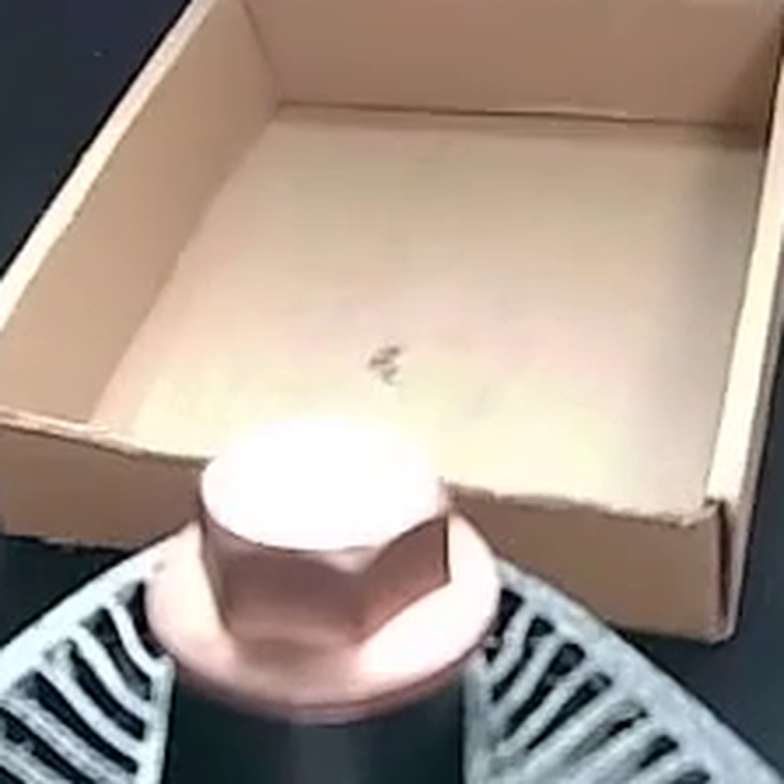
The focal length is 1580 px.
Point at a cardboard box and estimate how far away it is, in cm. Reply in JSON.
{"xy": [484, 218], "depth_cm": 38.8}
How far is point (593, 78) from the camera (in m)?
0.41
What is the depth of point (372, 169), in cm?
40.9
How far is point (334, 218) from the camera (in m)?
0.40
